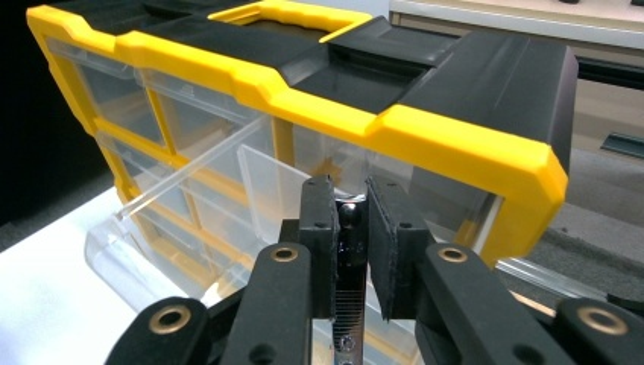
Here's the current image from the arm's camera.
| the open drawer at (251, 183) range from camera | 177 mm |
| depth at the spot at pixel (46, 93) | 1085 mm |
| farther one between the spot at pixel (582, 58) and the spot at pixel (179, 326) | The spot at pixel (582, 58) |
| farther one between the spot at pixel (161, 93) and the spot at pixel (183, 72) | The spot at pixel (161, 93) |
| range to the spot at pixel (88, 108) | 328 mm |
| the spot at pixel (634, 161) depth | 1204 mm |
